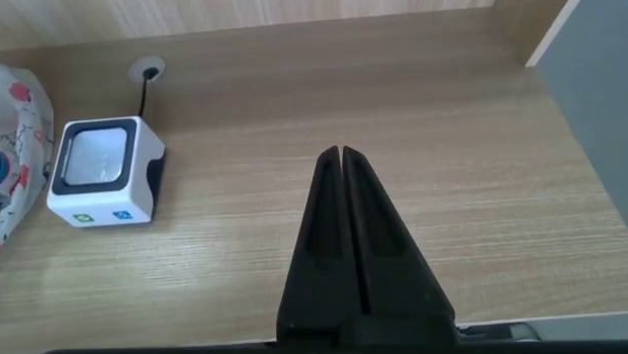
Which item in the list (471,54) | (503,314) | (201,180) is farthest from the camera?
(471,54)

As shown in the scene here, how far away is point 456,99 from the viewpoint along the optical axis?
0.450 meters

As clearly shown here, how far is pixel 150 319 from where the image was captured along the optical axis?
33.1 cm

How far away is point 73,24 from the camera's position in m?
0.526

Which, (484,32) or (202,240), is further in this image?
(484,32)

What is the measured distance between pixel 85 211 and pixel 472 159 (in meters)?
0.444

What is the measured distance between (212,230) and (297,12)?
1.239ft

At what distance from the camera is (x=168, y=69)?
19.03 inches

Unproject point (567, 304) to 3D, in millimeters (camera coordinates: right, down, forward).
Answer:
(250, 126, 328)

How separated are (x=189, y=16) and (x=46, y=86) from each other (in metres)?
0.235

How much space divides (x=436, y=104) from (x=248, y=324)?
35.4 cm

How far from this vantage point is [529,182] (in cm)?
39.2

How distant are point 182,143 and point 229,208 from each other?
0.379 feet

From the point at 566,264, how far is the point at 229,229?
36.2 centimetres

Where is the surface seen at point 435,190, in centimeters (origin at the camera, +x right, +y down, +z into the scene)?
(14.1, 1.6, 38.9)

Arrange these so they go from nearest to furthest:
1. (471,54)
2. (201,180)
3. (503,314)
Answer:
(503,314) < (201,180) < (471,54)

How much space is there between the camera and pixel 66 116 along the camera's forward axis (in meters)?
0.447

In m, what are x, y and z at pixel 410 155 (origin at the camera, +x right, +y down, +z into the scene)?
(0.118, -0.027, 0.411)

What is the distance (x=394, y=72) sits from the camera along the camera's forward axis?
1.555 feet

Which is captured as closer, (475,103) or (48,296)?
(48,296)

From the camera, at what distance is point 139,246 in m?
0.364

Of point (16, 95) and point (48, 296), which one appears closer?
point (48, 296)

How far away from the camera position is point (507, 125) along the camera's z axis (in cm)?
42.8
